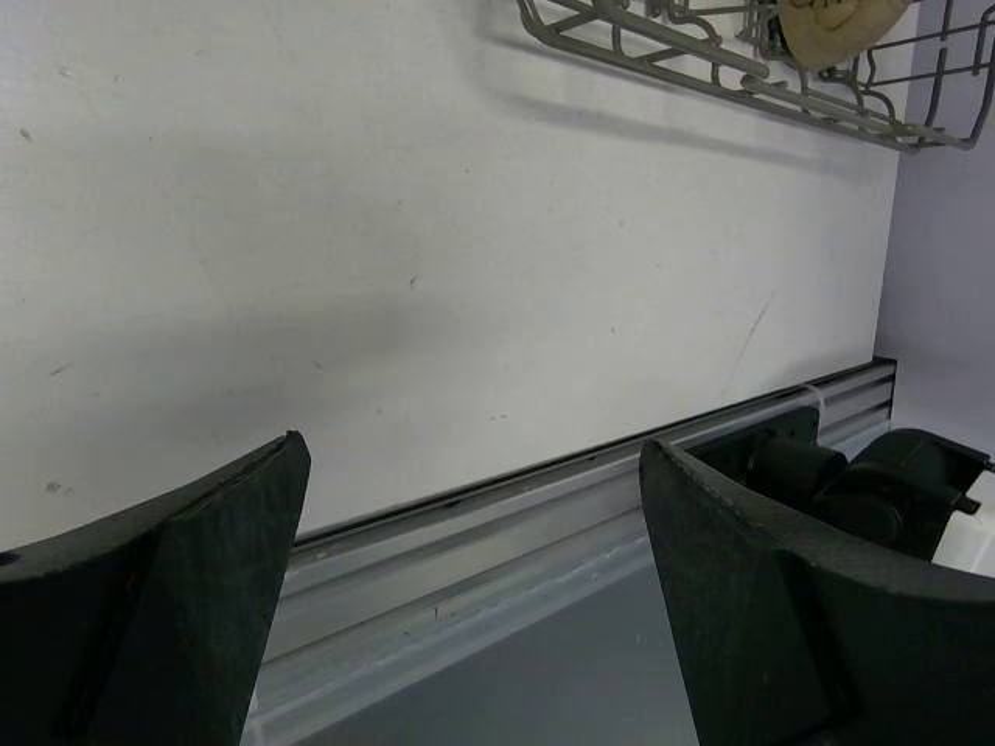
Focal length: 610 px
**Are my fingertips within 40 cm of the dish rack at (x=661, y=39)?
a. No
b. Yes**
b

